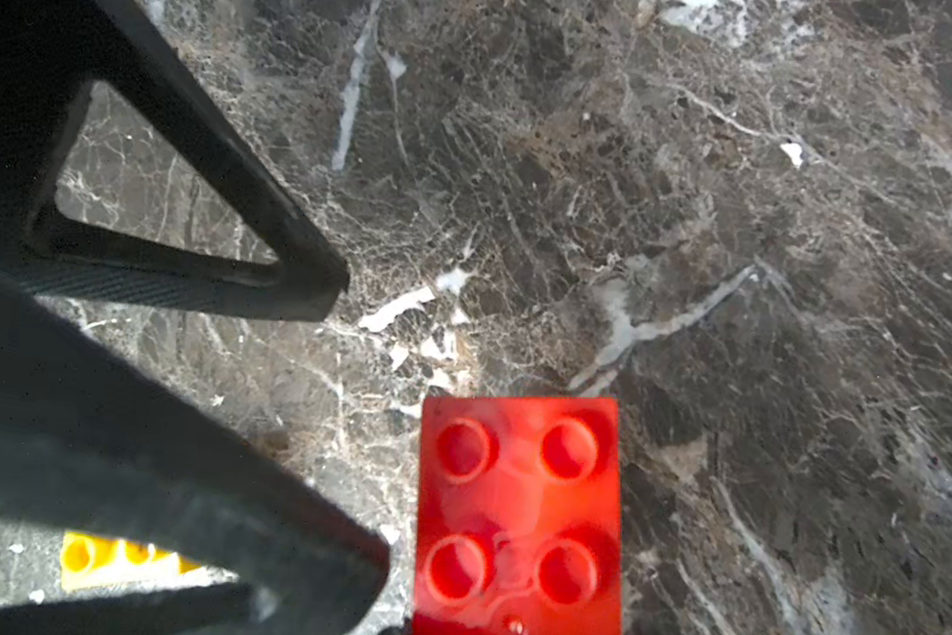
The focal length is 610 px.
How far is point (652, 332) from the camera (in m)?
0.197
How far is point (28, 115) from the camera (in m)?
0.113
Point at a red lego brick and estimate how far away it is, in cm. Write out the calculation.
Location: (517, 627)
Edges: (414, 617), (620, 619)
Size in pixels = √((620 - 414)² + (619 - 617)²) = 206 px
Actual size ≈ 3.0 cm
Depth = focal length · actual size / size in pixels = 610 · 3.0 / 206 = 8.9 cm
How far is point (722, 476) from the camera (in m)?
0.187
